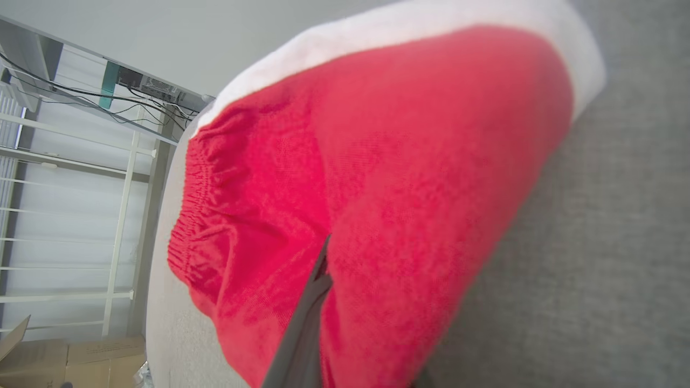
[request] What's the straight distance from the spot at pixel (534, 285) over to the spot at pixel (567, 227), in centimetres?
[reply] roughly 1.9cm
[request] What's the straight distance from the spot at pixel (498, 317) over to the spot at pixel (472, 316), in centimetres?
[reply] roughly 0.8cm
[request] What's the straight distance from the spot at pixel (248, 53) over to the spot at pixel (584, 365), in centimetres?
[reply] roughly 71.9cm
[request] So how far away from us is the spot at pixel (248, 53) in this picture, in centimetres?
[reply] roughly 59.2cm
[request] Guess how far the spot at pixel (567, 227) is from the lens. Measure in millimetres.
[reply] roughly 73mm
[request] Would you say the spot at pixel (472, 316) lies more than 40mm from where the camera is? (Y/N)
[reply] Y
